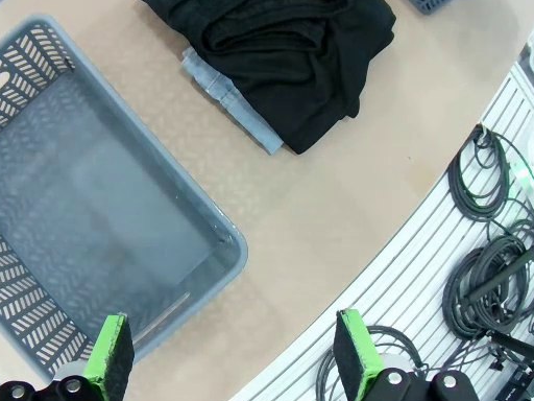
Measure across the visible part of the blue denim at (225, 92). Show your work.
Real size ≈ 15.5 cm
Edges: (184, 51), (279, 146)
Apparent size = sqrt((279 - 184)^2 + (146 - 51)^2) = 134 px
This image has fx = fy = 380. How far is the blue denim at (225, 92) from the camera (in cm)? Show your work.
Depth = focal length * real size / apparent size = 380 * 15.5 / 134 = 44.0 cm
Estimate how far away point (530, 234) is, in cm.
61.9
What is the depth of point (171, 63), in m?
0.428
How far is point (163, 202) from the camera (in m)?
0.421
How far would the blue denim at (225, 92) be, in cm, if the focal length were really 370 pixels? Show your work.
Depth = focal length * real size / apparent size = 370 * 15.5 / 134 = 42.8 cm
